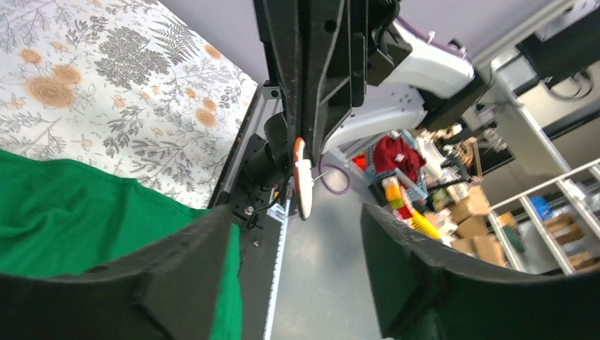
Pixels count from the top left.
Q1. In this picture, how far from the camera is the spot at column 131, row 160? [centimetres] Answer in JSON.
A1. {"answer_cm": 39}

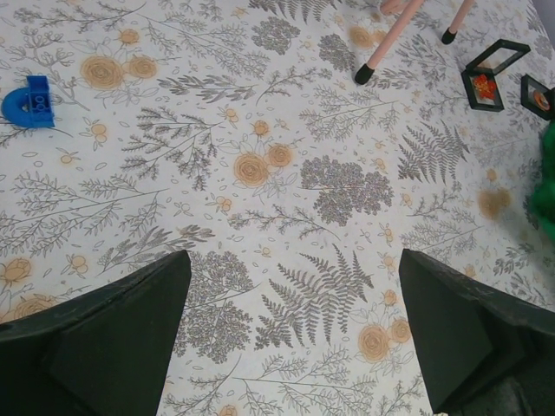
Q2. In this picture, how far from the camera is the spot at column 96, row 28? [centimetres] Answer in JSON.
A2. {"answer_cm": 41}

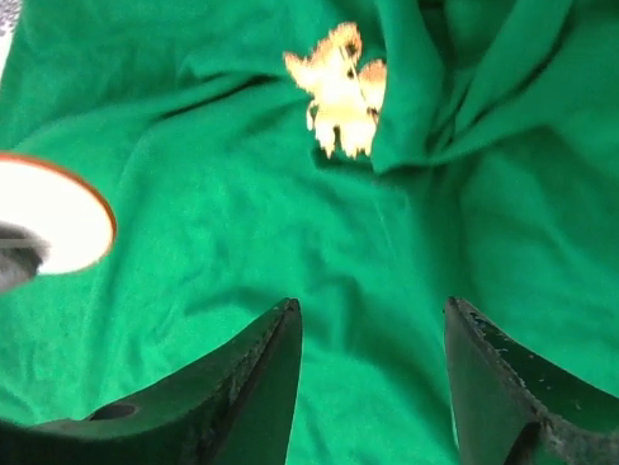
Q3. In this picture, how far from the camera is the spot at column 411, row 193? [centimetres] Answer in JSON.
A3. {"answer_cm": 18}

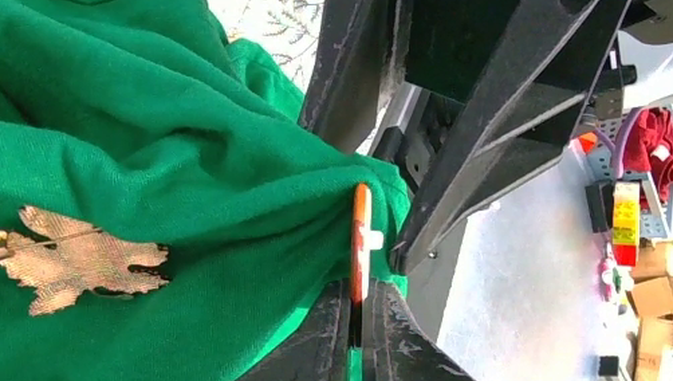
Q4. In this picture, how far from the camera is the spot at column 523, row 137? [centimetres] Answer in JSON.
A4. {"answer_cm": 18}

